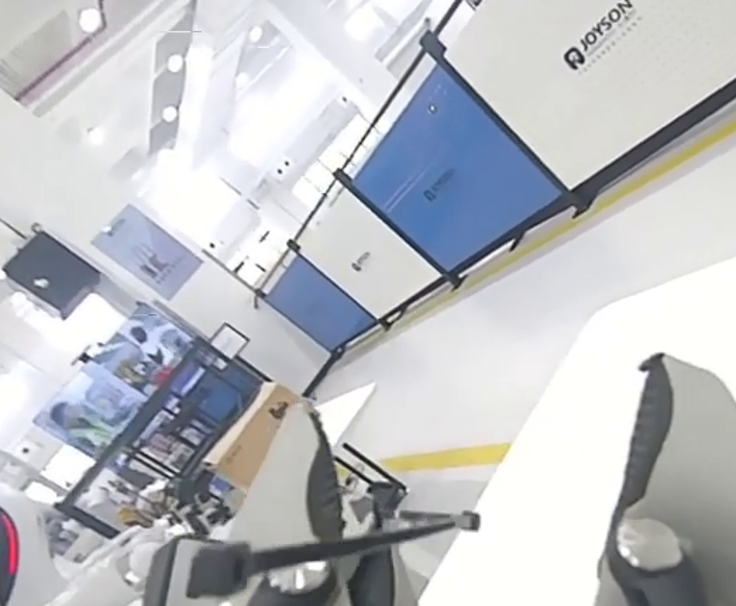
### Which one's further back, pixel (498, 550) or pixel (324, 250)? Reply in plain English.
Of pixel (498, 550) and pixel (324, 250), the camera is farther from pixel (324, 250).

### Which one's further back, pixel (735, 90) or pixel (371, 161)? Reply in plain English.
Of pixel (735, 90) and pixel (371, 161), the camera is farther from pixel (371, 161).

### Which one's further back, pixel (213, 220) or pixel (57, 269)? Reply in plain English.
Of pixel (213, 220) and pixel (57, 269), the camera is farther from pixel (213, 220).

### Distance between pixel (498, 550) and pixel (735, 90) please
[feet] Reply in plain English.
The distance separating pixel (498, 550) and pixel (735, 90) is roughly 8.2 ft.

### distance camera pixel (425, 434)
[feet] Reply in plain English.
In camera coordinates, pixel (425, 434) has a depth of 9.8 ft.

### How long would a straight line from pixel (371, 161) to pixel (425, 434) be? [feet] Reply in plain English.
The direct distance between pixel (371, 161) and pixel (425, 434) works out to 5.6 ft.

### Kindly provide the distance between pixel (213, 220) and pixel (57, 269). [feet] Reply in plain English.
The straight-line distance between pixel (213, 220) and pixel (57, 269) is 5.9 ft.

